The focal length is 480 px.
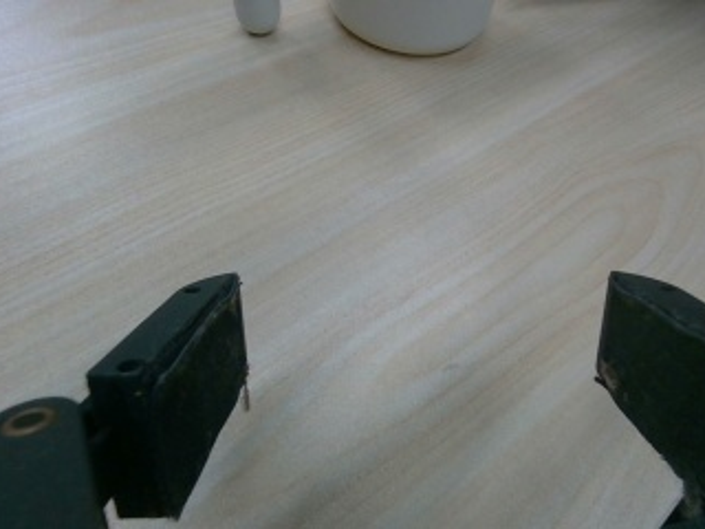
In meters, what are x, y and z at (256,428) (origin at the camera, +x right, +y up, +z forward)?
(-0.022, -0.038, 0.113)

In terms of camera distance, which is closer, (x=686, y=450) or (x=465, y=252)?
(x=686, y=450)

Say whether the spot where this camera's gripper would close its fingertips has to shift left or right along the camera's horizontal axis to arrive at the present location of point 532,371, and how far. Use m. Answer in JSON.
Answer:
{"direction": "right", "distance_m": 0.030}

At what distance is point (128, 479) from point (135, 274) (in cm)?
7.8

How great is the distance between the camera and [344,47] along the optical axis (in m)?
0.197

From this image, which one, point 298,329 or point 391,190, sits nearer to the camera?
point 298,329

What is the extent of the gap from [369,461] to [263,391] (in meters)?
0.030

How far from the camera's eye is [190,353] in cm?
7.2

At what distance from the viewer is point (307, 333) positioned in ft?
0.415

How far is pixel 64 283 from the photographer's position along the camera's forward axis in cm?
13.0

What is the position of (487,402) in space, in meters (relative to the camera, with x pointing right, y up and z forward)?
(0.035, -0.035, 0.119)

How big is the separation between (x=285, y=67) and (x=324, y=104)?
0.026 metres

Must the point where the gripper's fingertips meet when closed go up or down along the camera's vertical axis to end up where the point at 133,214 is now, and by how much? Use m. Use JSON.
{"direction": "up", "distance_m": 0.021}

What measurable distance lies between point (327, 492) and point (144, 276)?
74 millimetres

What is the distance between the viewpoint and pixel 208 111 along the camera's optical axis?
0.169 meters

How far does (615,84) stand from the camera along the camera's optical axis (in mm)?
198

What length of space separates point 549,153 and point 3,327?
176 mm

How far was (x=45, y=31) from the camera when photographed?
186 millimetres

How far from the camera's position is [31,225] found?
139mm

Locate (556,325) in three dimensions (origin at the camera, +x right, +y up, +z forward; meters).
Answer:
(0.058, -0.017, 0.133)

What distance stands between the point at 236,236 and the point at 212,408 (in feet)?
0.233

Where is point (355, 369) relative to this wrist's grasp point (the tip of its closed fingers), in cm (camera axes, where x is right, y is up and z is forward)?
(-1.7, -2.0, 1.1)

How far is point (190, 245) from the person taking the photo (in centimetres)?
13.9

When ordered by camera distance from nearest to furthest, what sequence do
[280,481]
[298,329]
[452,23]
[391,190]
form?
[280,481] → [298,329] → [391,190] → [452,23]

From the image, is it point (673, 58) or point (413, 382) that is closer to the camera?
point (413, 382)

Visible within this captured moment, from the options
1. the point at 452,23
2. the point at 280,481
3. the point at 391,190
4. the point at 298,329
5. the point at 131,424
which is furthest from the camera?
the point at 452,23

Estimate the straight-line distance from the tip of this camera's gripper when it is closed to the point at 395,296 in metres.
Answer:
0.024
